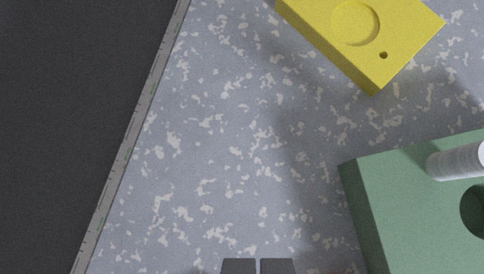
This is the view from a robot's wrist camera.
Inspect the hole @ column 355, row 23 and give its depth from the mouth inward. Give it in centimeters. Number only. 0.3
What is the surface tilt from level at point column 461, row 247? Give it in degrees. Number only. 0
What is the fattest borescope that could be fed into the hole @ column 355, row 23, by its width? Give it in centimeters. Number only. 3.6
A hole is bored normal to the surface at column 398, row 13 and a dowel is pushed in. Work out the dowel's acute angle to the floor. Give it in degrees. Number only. 90
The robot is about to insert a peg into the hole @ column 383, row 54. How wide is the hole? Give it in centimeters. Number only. 0.6
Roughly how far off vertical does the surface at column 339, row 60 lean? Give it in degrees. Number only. 0
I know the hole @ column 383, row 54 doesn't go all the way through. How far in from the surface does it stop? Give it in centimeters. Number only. 0.6
